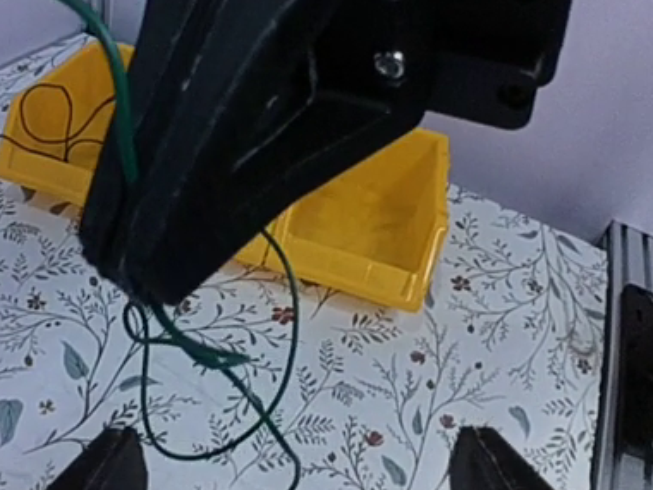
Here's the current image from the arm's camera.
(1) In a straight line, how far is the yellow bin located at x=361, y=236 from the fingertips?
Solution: 42.0 centimetres.
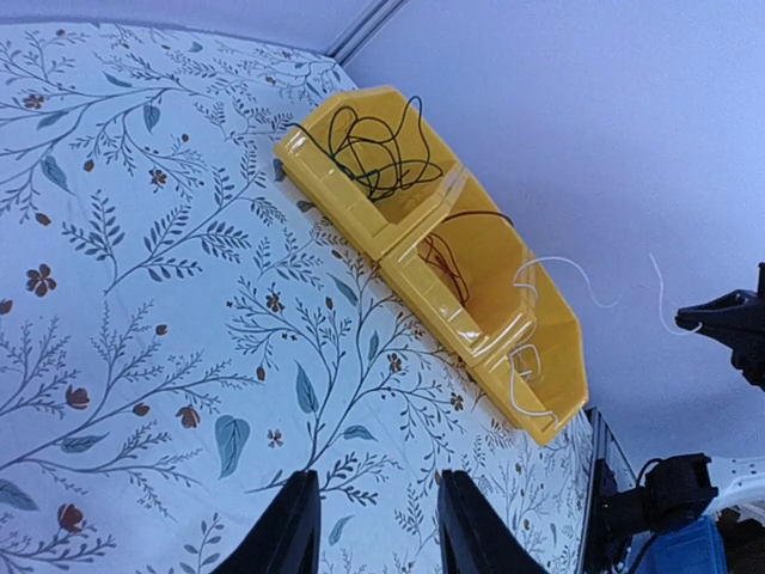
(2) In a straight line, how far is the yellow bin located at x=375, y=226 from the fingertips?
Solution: 23.4 centimetres.
